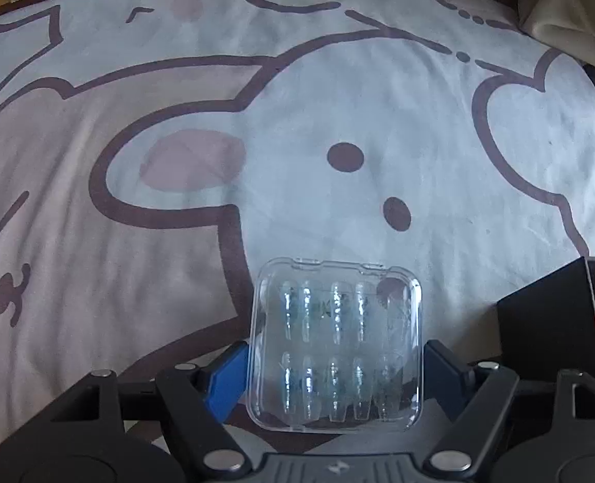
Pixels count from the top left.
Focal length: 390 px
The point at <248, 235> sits 192 millimetres from the camera.
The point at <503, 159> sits 220 millimetres from the camera.
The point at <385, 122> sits 225 millimetres from the camera.
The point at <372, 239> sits 193 millimetres from the camera.
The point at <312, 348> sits 137 millimetres from the camera.
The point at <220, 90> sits 230 millimetres from the camera.
